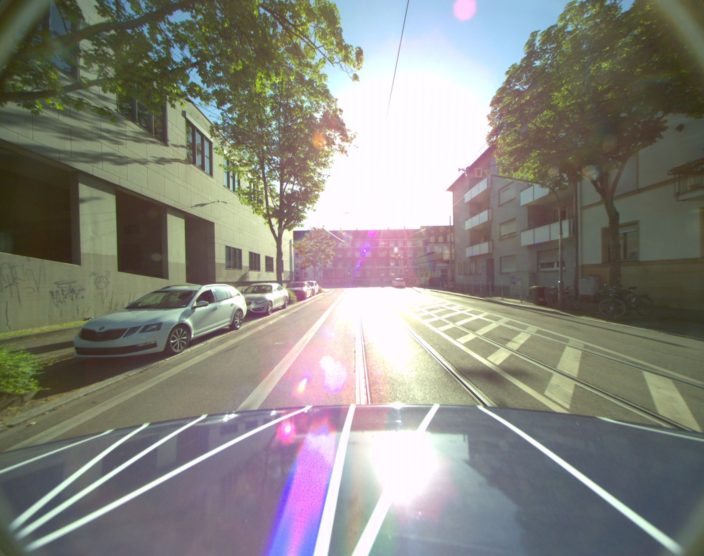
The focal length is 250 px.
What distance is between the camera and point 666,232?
960 centimetres

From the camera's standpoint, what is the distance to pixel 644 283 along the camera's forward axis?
1037 cm

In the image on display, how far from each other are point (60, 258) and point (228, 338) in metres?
18.6

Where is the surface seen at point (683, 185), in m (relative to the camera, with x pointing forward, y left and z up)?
(9.05, -12.09, 3.47)

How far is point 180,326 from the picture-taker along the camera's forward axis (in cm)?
543

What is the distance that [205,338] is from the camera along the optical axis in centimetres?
637

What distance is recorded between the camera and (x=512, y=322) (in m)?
8.80

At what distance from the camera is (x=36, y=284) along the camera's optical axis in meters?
7.26

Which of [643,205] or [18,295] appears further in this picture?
[643,205]

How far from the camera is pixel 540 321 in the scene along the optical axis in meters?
9.23

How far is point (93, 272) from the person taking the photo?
8828 millimetres

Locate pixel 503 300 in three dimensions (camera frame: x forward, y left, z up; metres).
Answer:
(15.35, -9.33, -1.26)

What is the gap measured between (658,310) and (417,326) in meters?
10.1

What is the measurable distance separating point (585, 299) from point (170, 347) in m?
17.4

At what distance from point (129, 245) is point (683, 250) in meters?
28.1

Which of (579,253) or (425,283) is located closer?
(579,253)

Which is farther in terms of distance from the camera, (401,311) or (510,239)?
(510,239)

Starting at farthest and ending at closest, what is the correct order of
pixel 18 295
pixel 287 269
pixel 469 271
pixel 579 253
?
pixel 287 269
pixel 469 271
pixel 579 253
pixel 18 295

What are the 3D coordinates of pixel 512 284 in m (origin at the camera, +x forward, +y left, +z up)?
(18.24, -11.78, -0.28)

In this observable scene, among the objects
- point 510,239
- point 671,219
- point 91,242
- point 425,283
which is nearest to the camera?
point 91,242

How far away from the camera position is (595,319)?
8969 millimetres

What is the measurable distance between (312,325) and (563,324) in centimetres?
894

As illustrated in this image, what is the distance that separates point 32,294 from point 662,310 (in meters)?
21.6
